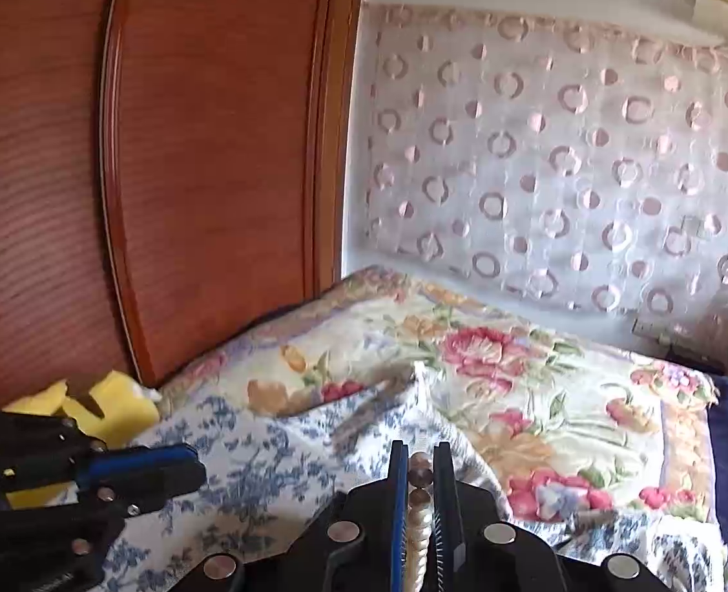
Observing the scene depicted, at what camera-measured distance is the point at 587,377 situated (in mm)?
995

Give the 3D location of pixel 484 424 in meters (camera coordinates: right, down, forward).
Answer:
(0.264, 0.282, 0.819)

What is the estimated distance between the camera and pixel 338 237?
7.858 ft

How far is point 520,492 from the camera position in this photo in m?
0.629

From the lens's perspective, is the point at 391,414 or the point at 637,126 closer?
the point at 391,414

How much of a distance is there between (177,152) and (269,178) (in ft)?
1.134

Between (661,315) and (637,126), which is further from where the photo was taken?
(661,315)

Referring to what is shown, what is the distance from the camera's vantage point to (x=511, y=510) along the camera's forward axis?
58.6cm

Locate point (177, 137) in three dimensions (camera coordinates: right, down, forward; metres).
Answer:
(-0.459, -0.394, 0.842)

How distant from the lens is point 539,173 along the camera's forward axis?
1.742 meters

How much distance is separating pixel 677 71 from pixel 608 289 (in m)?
1.189

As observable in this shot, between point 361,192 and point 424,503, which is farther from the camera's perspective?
point 361,192

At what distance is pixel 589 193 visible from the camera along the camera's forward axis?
1632 millimetres

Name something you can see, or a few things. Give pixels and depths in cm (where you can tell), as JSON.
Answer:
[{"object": "wooden wardrobe", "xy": [164, 148], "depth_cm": 82.0}, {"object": "pearl strand", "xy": [416, 541]}]

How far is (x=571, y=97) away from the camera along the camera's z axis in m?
1.528

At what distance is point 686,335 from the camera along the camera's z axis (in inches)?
58.42

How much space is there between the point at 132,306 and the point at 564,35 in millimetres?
2024

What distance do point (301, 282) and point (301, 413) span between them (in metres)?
0.645
